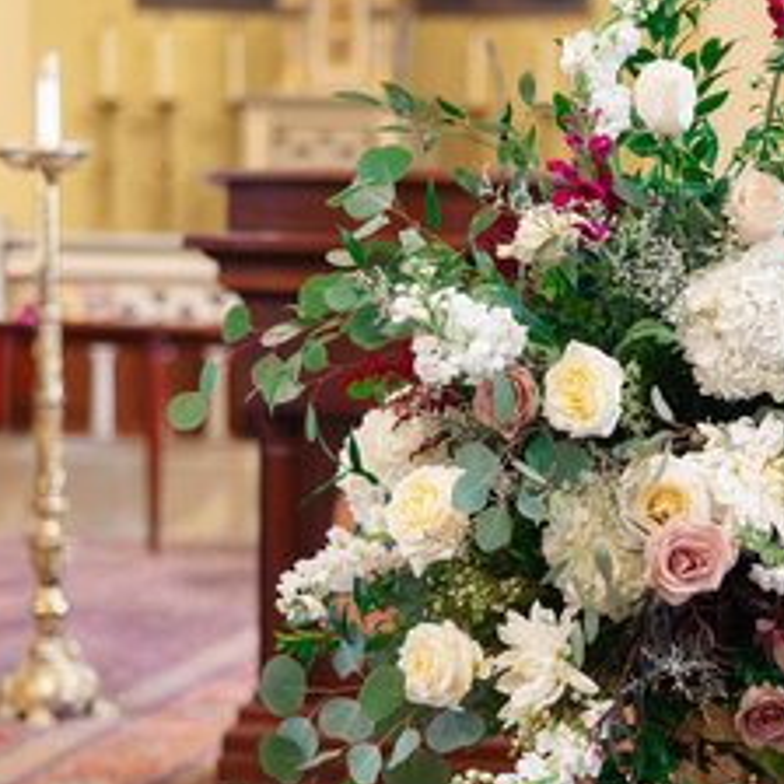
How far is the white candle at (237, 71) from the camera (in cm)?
1235.2
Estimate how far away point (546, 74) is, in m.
12.312
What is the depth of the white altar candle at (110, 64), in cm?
1257.0
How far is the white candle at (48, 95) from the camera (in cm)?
569.1
